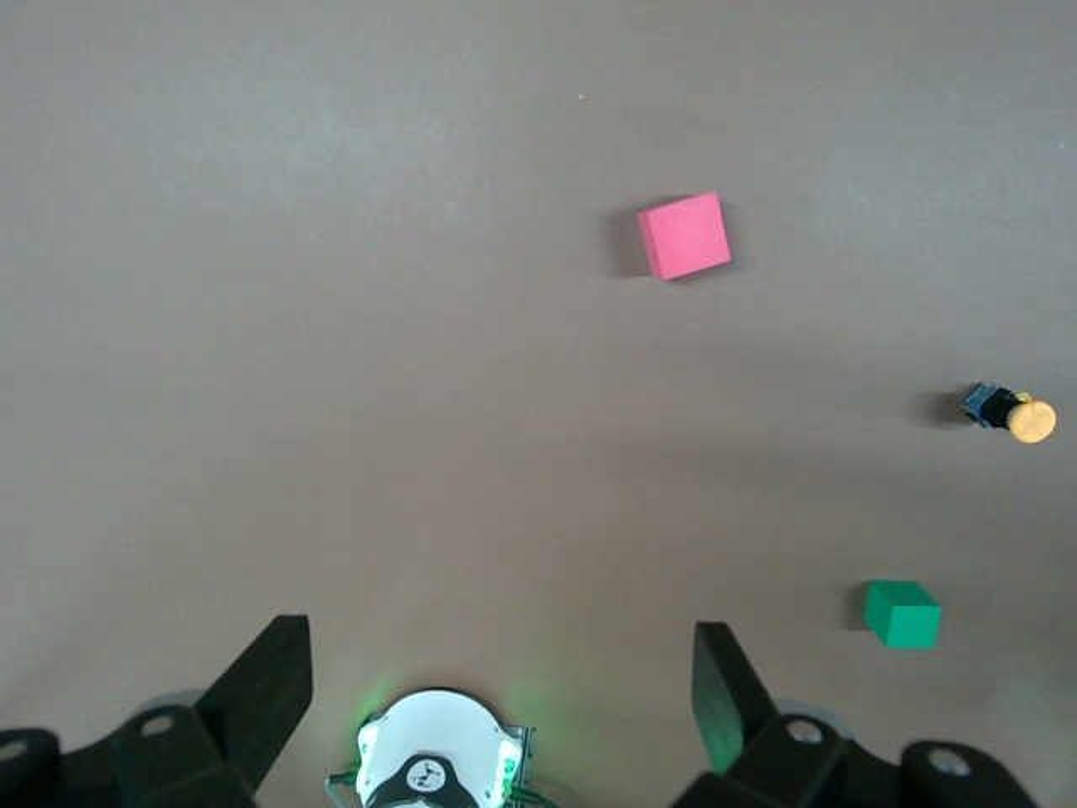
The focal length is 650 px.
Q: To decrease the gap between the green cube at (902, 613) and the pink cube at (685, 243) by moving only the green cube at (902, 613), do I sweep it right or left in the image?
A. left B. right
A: A
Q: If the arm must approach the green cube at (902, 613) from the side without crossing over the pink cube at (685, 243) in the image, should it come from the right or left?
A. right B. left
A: A
